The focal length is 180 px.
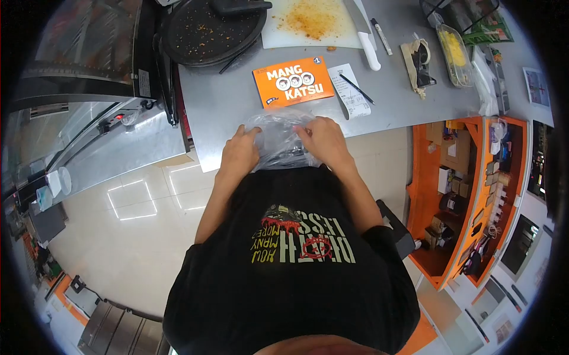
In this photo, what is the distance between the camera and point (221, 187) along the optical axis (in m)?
0.347

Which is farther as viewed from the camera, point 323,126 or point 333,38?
point 333,38

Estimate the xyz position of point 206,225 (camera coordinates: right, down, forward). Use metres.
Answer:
(-0.163, 0.104, 0.357)

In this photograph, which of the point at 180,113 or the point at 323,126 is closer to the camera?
the point at 323,126

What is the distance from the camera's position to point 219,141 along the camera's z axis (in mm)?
465

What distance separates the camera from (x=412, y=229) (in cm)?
156.2

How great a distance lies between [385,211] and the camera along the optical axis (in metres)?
1.355

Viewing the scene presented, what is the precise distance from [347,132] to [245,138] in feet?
1.009

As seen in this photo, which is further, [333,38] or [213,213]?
[333,38]

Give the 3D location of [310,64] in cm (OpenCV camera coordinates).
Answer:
(6.7, -27.1, 37.3)

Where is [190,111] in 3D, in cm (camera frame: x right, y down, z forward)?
(-25.5, -18.2, 43.8)

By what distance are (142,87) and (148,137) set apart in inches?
6.89

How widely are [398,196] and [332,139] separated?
165.4cm

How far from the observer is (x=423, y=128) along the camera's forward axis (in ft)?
3.942

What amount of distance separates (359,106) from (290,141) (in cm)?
23.1

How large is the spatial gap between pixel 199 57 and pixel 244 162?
0.302 metres

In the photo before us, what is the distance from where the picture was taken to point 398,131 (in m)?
1.355

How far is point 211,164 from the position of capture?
483 mm

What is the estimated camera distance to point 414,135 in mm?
1250

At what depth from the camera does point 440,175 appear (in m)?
1.366

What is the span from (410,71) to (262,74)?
1.624 feet
